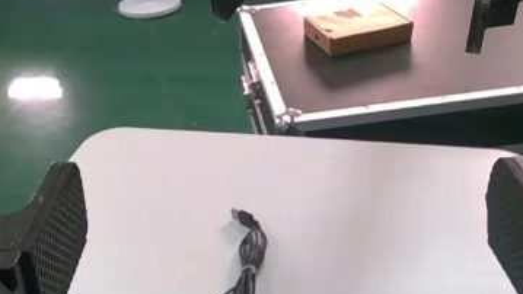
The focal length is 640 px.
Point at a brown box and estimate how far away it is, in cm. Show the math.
Position in the image: (357, 29)
Endpoints: (308, 38), (410, 21)
Apparent size = sqrt((410 - 308)^2 + (38 - 21)^2) = 103 px
Physical size ≈ 26.6 cm
Distance from the camera = focal length * physical size / apparent size = 640 * 26.6 / 103 = 165.3 cm
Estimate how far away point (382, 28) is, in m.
1.580
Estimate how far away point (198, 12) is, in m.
3.262
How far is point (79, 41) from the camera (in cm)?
295.8
